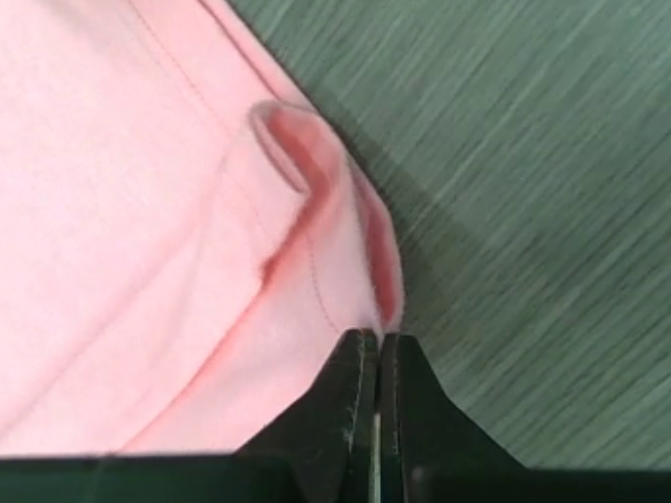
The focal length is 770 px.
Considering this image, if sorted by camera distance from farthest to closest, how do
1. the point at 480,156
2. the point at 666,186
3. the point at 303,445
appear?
the point at 480,156 > the point at 666,186 > the point at 303,445

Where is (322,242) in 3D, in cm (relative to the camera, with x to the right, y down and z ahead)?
(-0.3, -0.2, 18.5)

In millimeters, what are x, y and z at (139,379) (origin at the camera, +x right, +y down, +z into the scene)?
(-57, 38, 228)

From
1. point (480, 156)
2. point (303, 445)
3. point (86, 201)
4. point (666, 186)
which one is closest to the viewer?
point (303, 445)

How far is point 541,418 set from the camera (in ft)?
0.585

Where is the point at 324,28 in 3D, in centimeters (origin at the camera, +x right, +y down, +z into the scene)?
(-0.2, -5.7, 19.8)

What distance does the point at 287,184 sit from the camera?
7.40 inches

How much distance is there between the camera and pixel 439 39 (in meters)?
0.182

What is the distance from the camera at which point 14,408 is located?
26.1 cm

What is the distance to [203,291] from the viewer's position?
211mm

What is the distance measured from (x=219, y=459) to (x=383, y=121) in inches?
6.35

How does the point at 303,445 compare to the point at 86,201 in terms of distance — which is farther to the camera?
the point at 86,201

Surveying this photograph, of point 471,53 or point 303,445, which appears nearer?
point 303,445

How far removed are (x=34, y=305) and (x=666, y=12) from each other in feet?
0.657

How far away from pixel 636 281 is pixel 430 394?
0.078m

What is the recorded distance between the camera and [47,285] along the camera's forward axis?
0.244 metres

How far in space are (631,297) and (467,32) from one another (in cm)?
7.2

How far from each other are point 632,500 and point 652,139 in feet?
0.465

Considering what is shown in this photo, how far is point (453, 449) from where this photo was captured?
8.8 cm

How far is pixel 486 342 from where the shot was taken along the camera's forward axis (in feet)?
0.602

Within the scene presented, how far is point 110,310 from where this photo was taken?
0.232 metres

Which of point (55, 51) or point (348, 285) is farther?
point (55, 51)

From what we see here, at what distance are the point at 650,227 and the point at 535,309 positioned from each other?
0.106ft
